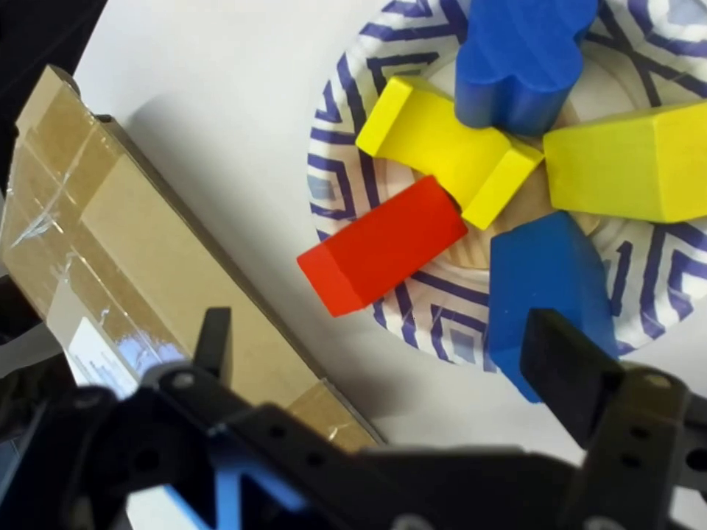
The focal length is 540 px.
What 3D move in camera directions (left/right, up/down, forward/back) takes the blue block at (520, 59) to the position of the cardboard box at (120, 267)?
left by 14.9 cm; down by 6.2 cm; forward by 10.8 cm
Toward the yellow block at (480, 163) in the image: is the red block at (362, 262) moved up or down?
up
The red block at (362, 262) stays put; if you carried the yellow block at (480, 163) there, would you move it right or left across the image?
left
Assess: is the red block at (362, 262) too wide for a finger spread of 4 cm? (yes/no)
no
